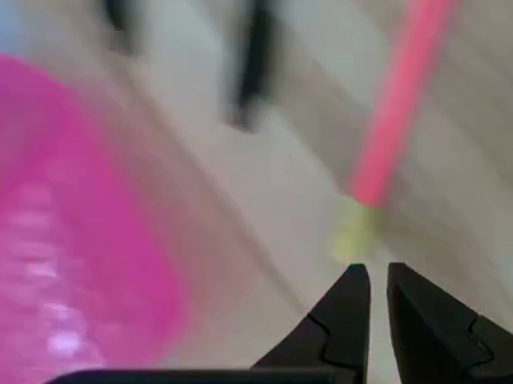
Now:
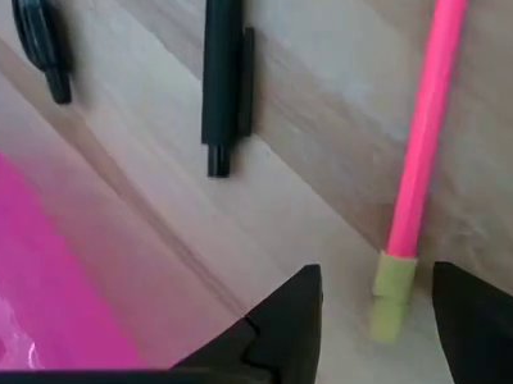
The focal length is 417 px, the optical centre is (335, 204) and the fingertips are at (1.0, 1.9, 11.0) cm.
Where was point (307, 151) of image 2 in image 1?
[309, 119]
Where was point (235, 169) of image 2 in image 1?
[251, 122]
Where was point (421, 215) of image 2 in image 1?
[385, 179]
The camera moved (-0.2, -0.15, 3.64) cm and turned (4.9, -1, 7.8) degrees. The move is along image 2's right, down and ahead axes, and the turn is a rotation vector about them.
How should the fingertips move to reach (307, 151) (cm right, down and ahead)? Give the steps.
Match in image 1: (309, 119)
Lens distortion: small
Corrected for the turn = (309, 119) rotated by (-4.9, 1, -7.8) degrees = (308, 159)
Shift in y = 159 - 151 = 8 px, too small to triangulate
Estimated depth ≈ 11.3 cm
Right of the camera = (x - centre x) × depth / focal length = (307 - 335) × 11.3 / 417 = -0.8 cm
Down from the camera = (y - centre y) × depth / focal length = (151 - 204) × 11.3 / 417 = -1.4 cm
From the fingertips = (right, down, depth) - fingertips = (-0.8, -1.4, 11.3) - (1.0, 1.9, 11.0) = (-1.8, -3.3, 0.3) cm
Would closing now pinch that exact spot? no
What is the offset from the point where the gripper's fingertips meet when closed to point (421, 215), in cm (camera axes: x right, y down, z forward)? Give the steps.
Match in image 1: (385, 179)
Lens distortion: small
Corrected for the turn = (385, 179) rotated by (-4.9, 1, -7.8) degrees = (391, 208)
Shift in x = 391 - 421 = -30 px
Pixels from centre = 391 - 335 = 56 px
Depth = (focal length × move right - pixels from centre × move ahead) / shift = (417 × (-0.2) - 56 × 3.64) / (-30) = (-83.4 - 203.84) / (-30) = -287.24 / (-30) = 9.6 cm
Right of the camera = (x - centre x) × depth / focal length = (421 - 335) × 9.6 / 417 = 2.0 cm
Down from the camera = (y - centre y) × depth / focal length = (215 - 204) × 9.6 / 417 = 0.3 cm
From the fingertips = (right, down, depth) - fingertips = (2.0, 0.3, 9.6) - (1.0, 1.9, 11.0) = (1.0, -1.6, -1.4) cm
Would closing now pinch that exact spot? no
